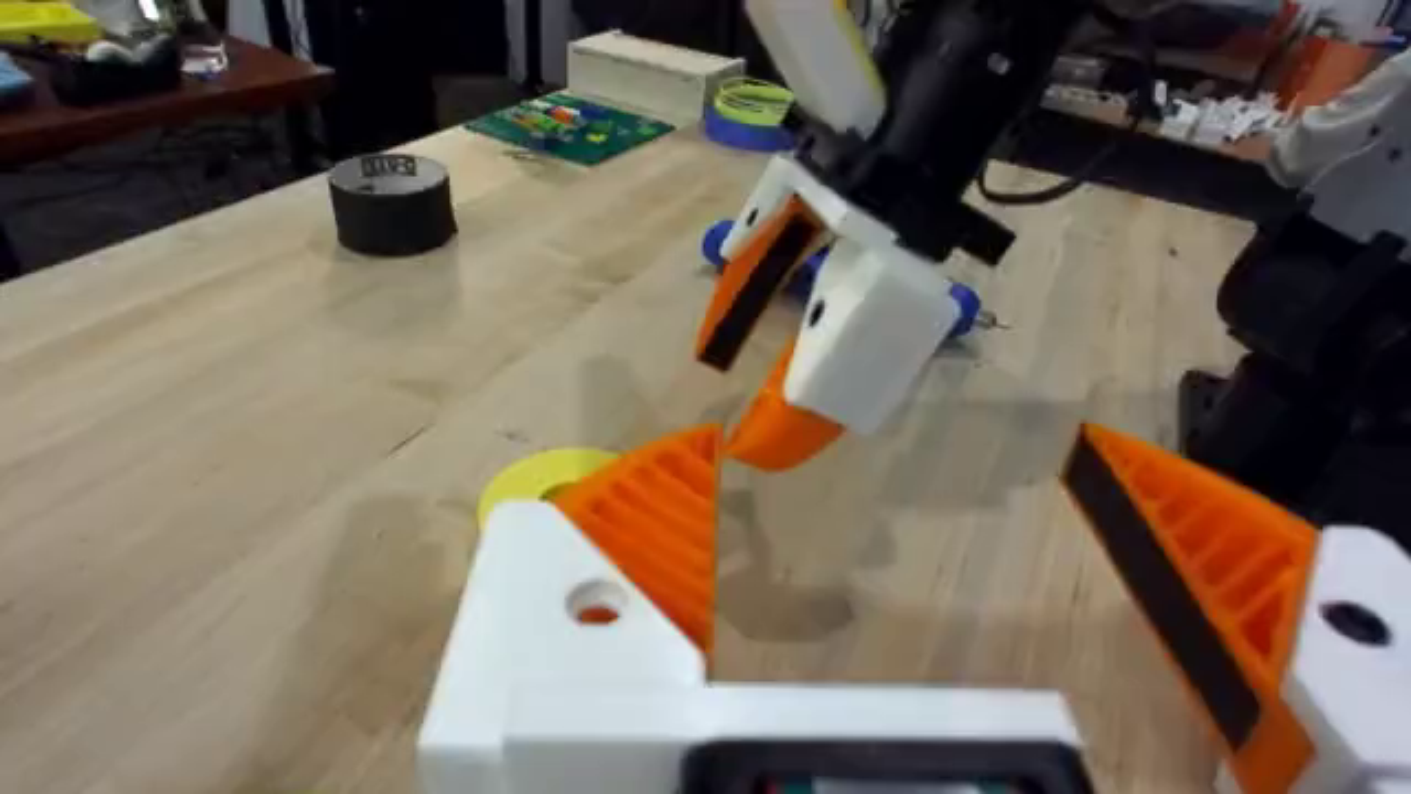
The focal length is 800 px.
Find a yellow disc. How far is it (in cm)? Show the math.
Position in the image: (552, 470)
Edges: (478, 503), (597, 450)
Size in pixels = sqrt((597 - 478)^2 + (503 - 450)^2) = 130 px
Physical size ≈ 6.5 cm
Depth = focal length * physical size / size in pixels = 800 * 6.5 / 130 = 40.0 cm
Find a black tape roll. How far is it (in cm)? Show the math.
Position in the image: (389, 188)
Edges: (333, 213), (451, 195)
Size in pixels = sqrt((451 - 333)^2 + (213 - 195)^2) = 119 px
Physical size ≈ 8.2 cm
Depth = focal length * physical size / size in pixels = 800 * 8.2 / 119 = 55.1 cm
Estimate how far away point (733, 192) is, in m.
0.75
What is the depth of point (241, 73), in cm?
120.3
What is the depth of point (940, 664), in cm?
34.0
